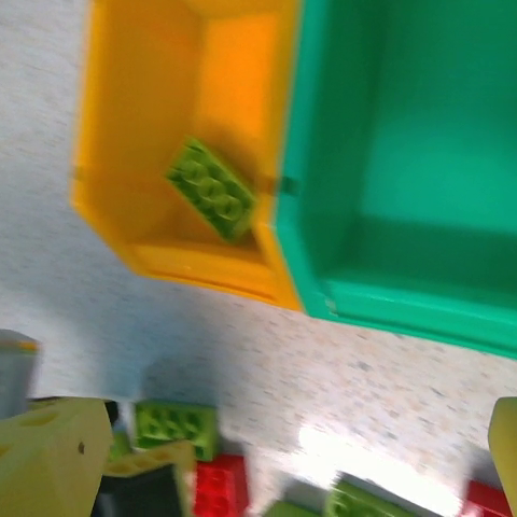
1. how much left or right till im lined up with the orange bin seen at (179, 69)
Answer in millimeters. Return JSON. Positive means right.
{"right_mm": -70}
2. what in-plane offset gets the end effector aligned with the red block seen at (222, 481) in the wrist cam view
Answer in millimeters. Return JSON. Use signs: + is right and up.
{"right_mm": -43, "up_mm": -155}
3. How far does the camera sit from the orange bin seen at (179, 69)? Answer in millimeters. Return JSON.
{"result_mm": 252}
